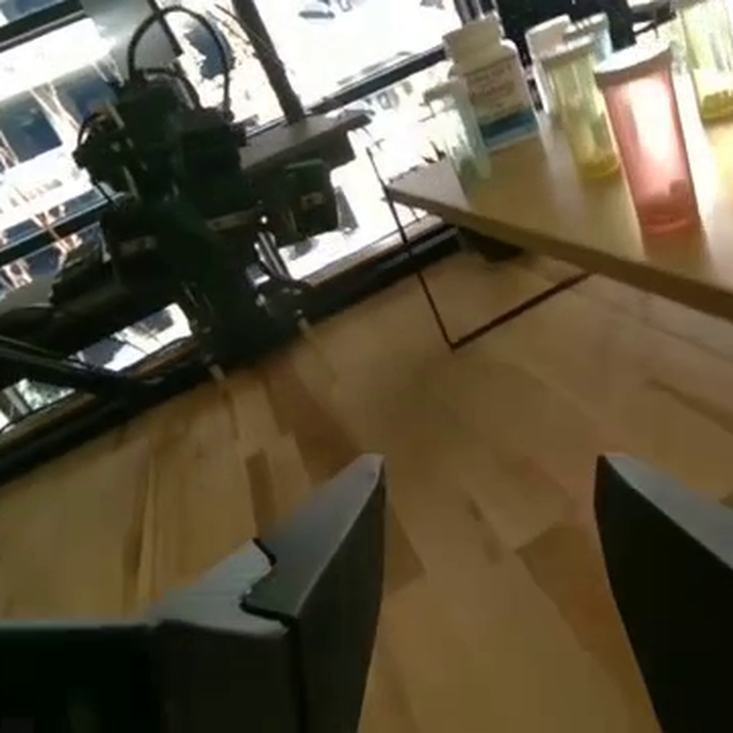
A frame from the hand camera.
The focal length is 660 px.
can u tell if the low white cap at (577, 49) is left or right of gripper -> My answer: right.
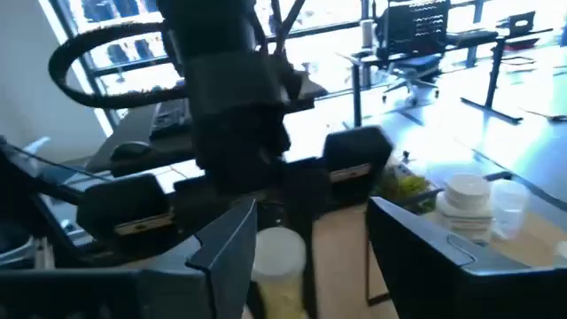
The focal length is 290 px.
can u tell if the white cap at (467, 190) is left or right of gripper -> My answer: right.
